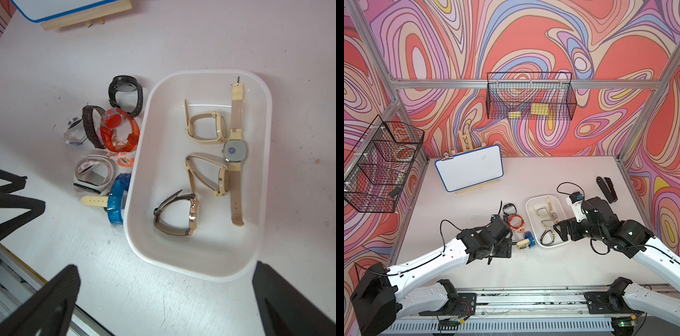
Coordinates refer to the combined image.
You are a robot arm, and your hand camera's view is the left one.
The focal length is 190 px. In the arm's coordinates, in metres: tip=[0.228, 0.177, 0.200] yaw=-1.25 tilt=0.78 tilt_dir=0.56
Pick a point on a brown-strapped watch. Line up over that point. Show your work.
Brown-strapped watch: at (91, 125)
Spot straight below the gripper: (200, 245)
Offset right in the picture ≈ -0.166 m
Offset up in the picture ≈ 0.170 m
Picture right, in the arm's axes = (cos(yaw), sin(yaw)) = (cos(-1.25), sin(-1.25)) = (0.315, -0.949)
Picture up, in the arm's axes = (-sin(yaw), cos(yaw)) = (0.949, 0.315)
Move = offset right × picture right + offset up × picture up = -0.166 × (0.315, -0.949) + 0.170 × (0.949, 0.315) = (0.109, 0.211) m
Goal = tip + move = (0.228, 0.177) + (0.109, 0.211) = (0.337, 0.388) m
Length of the move = √(0.109² + 0.211²) = 0.237 m
Lined up before the move (within 0.02 m)? 0.237 ≥ 0.02, so no
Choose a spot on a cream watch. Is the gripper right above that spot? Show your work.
Cream watch: at (219, 127)
Spot straight below the gripper: (200, 245)
Offset right in the picture ≈ 0.036 m
Offset up in the picture ≈ 0.152 m
Picture right, in the arm's axes = (cos(yaw), sin(yaw)) = (cos(-1.25), sin(-1.25)) = (0.315, -0.949)
Picture up, in the arm's axes = (-sin(yaw), cos(yaw)) = (0.949, 0.315)
Move = offset right × picture right + offset up × picture up = 0.036 × (0.315, -0.949) + 0.152 × (0.949, 0.315) = (0.156, 0.014) m
Goal = tip + move = (0.228, 0.177) + (0.156, 0.014) = (0.384, 0.191) m
Length of the move = √(0.156² + 0.014²) = 0.157 m
Lined up (within 0.02 m)? 0.157 ≥ 0.02, so no
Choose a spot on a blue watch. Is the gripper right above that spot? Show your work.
Blue watch: at (116, 201)
Spot straight below the gripper: (200, 245)
Offset right in the picture ≈ -0.108 m
Offset up in the picture ≈ 0.054 m
Picture right, in the arm's axes = (cos(yaw), sin(yaw)) = (cos(-1.25), sin(-1.25)) = (0.315, -0.949)
Picture up, in the arm's axes = (-sin(yaw), cos(yaw)) = (0.949, 0.315)
Move = offset right × picture right + offset up × picture up = -0.108 × (0.315, -0.949) + 0.054 × (0.949, 0.315) = (0.017, 0.120) m
Goal = tip + move = (0.228, 0.177) + (0.017, 0.120) = (0.245, 0.297) m
Length of the move = √(0.017² + 0.120²) = 0.121 m
Lined up (within 0.02 m)? 0.121 ≥ 0.02, so no
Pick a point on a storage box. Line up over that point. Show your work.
Storage box: at (214, 253)
Spot straight below the gripper: (200, 245)
Offset right in the picture ≈ 0.019 m
Offset up in the picture ≈ -0.009 m
Picture right, in the arm's axes = (cos(yaw), sin(yaw)) = (cos(-1.25), sin(-1.25)) = (0.315, -0.949)
Picture up, in the arm's axes = (-sin(yaw), cos(yaw)) = (0.949, 0.315)
Move = offset right × picture right + offset up × picture up = 0.019 × (0.315, -0.949) + (-0.009) × (0.949, 0.315) = (-0.003, -0.021) m
Goal = tip + move = (0.228, 0.177) + (-0.003, -0.021) = (0.225, 0.156) m
Length of the move = √((-0.003)² + (-0.021)²) = 0.021 m
Lined up before the move (within 0.02 m)? 0.021 ≥ 0.02, so no
